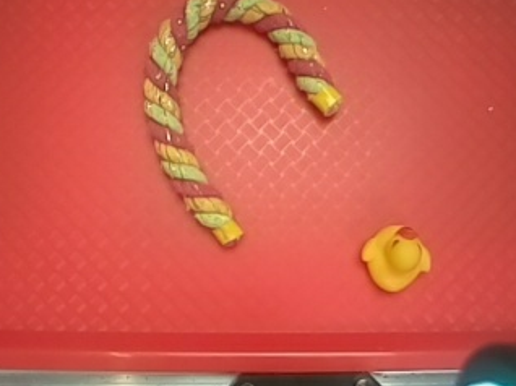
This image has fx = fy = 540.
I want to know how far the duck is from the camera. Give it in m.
0.271m
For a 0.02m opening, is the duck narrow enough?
no
